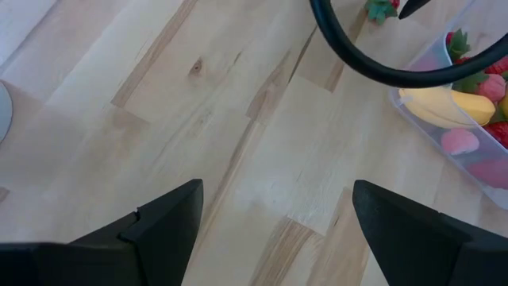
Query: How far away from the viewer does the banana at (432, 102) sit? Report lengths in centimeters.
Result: 23.2 cm
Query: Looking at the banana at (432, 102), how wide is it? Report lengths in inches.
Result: 1.3 in
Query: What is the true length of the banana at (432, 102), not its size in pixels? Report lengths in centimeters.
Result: 8.0 cm
